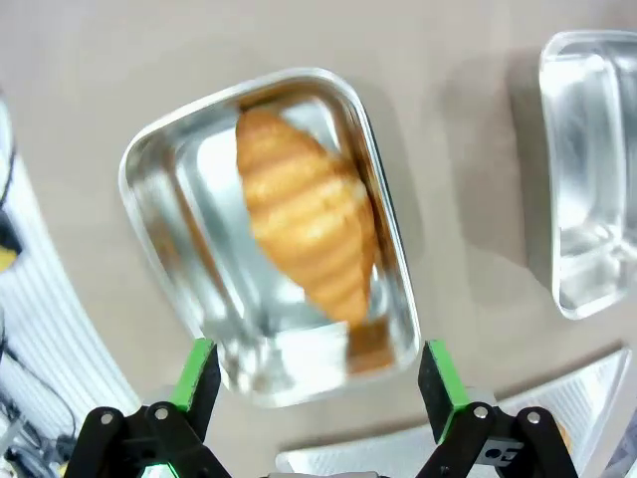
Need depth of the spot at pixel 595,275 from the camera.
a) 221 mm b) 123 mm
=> a)
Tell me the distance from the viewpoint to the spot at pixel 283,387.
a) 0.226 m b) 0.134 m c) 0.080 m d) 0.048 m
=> a)
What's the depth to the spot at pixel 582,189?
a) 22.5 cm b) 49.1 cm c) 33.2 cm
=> a)
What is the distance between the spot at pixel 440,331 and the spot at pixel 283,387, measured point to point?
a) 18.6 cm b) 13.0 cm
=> b)
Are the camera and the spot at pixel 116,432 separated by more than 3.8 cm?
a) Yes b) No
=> a)
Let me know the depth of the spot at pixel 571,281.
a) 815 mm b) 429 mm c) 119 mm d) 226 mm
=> d)
